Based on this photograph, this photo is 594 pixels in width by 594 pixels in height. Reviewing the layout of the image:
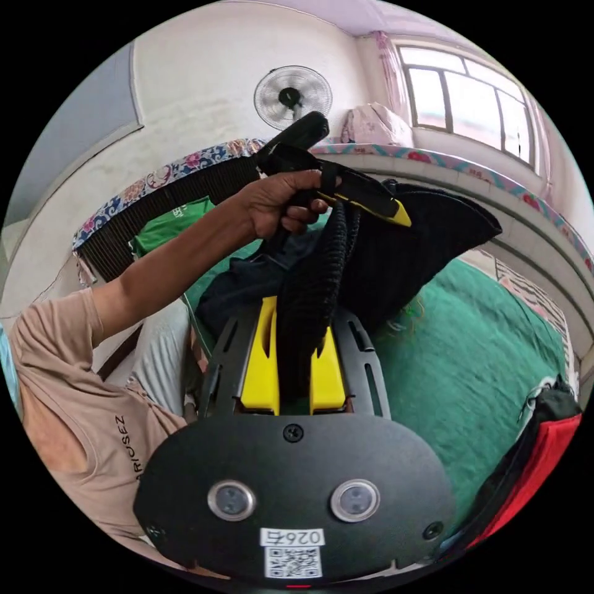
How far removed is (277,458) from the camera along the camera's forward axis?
0.127 feet

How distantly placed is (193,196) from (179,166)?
11.61 inches

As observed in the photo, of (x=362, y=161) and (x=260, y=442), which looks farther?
(x=362, y=161)

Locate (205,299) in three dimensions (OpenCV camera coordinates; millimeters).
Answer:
(-352, -11, 591)

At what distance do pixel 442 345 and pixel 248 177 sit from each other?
1.82 metres

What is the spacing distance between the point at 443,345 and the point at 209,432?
0.46 metres

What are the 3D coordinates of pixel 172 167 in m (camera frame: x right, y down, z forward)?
(-0.987, -1.035, 0.884)

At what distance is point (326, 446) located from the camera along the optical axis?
4.2cm

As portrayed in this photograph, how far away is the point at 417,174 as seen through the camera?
39.57 inches

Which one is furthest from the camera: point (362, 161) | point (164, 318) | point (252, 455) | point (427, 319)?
point (362, 161)

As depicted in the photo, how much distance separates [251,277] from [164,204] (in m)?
1.16

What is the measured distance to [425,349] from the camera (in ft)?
1.08

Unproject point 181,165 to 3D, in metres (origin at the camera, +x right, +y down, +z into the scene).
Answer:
(-0.928, -1.064, 0.924)

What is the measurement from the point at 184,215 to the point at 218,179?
70.6cm

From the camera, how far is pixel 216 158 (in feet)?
3.50

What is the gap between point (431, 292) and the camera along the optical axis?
0.42 m

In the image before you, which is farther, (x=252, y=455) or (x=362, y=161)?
(x=362, y=161)

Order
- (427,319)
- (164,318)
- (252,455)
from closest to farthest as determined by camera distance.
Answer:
(252,455) < (427,319) < (164,318)

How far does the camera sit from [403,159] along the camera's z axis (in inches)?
39.35

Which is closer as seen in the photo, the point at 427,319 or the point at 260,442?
the point at 260,442

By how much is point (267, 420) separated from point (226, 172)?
69.18 inches

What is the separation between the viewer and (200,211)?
81.1 centimetres

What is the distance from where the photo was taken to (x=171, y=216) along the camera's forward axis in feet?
2.57
